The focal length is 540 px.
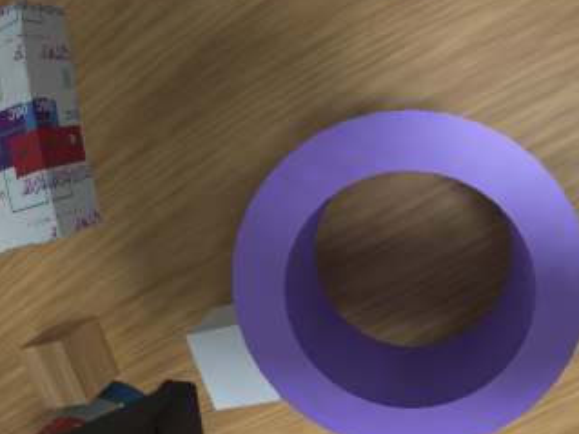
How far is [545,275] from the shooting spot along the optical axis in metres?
0.14

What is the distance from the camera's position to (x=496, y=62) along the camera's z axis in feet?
0.59

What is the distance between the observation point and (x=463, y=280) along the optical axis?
0.20 metres

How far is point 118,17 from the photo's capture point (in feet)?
0.69

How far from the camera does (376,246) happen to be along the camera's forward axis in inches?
8.03

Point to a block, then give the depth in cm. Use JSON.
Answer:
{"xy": [227, 362], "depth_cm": 19.7}

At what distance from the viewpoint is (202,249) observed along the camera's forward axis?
0.728ft

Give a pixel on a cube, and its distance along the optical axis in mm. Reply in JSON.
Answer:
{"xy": [69, 364], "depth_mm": 216}

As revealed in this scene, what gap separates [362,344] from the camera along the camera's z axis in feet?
0.67
